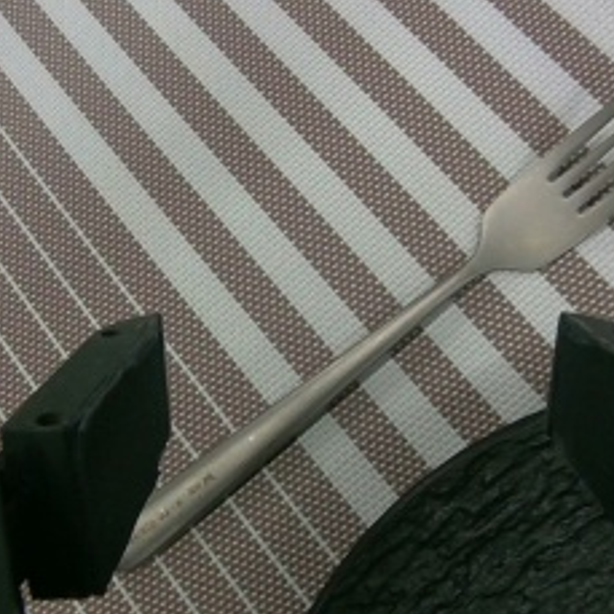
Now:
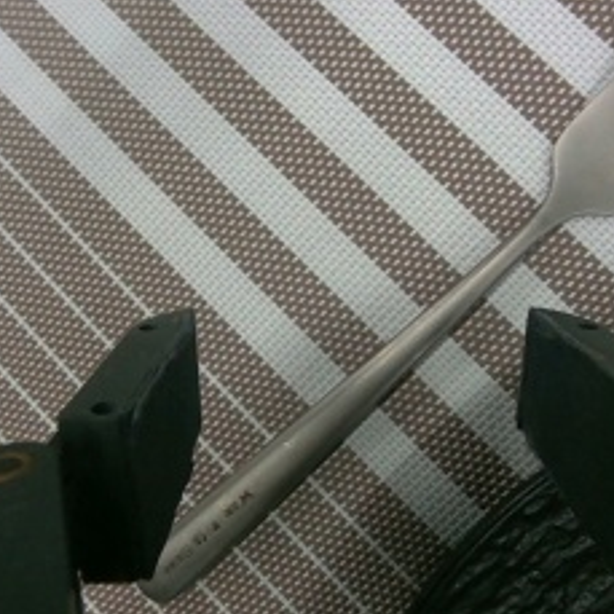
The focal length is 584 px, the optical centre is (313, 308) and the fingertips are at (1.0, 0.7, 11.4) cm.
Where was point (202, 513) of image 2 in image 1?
[168, 493]
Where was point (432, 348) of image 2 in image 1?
[375, 365]
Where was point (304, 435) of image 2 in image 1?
[263, 431]
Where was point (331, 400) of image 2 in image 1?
[288, 402]
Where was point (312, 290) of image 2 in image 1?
[283, 311]
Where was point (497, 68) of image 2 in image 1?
[443, 153]
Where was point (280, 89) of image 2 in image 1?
[274, 152]
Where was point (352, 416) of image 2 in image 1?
[305, 418]
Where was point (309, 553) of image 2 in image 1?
[256, 535]
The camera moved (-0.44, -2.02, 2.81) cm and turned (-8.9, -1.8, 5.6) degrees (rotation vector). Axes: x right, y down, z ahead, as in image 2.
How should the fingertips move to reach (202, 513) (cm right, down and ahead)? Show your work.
In image 1: (168, 493)
Lens distortion: small
Corrected for the turn = (168, 493) rotated by (8.9, 1.8, -5.6) degrees = (206, 408)
Shift in y = 408 - 513 = -105 px
Pixels from centre = 408 - 308 = 100 px
Depth = (focal length * move down - pixels from centre * move ahead) / shift = (584 * (-2.02) - 100 * 2.81) / (-105) = (-1179.68 - 281) / (-105) = -1460.68 / (-105) = 13.9 cm
Right of the camera = (x - centre x) * depth / focal length = (202 - 313) * 13.9 / 584 = -2.6 cm
Down from the camera = (y - centre y) * depth / focal length = (513 - 308) * 13.9 / 584 = 4.9 cm
Offset = (right, down, depth) - fingertips = (-2.6, 4.9, 13.9) - (1.0, 0.7, 11.4) = (-3.6, 4.2, 2.5) cm
Would the fingertips close on that exact spot? no
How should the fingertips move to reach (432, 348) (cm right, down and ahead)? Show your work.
In image 1: (375, 365)
Lens distortion: small
Corrected for the turn = (375, 365) rotated by (8.9, 1.8, -5.6) degrees = (394, 267)
Shift in y = 267 - 348 = -81 px
Pixels from centre = 267 - 308 = -41 px
Depth = (focal length * move down - pixels from centre * move ahead) / shift = (584 * (-2.02) - (-41) * 2.81) / (-81) = (-1179.68 - (-115.21)) / (-81) = -1064.47 / (-81) = 13.1 cm
Right of the camera = (x - centre x) * depth / focal length = (432 - 313) * 13.1 / 584 = 2.7 cm
Down from the camera = (y - centre y) * depth / focal length = (348 - 308) * 13.1 / 584 = 0.9 cm
Offset = (right, down, depth) - fingertips = (2.7, 0.9, 13.1) - (1.0, 0.7, 11.4) = (1.7, 0.2, 1.7) cm
Would the fingertips close on that exact spot? no
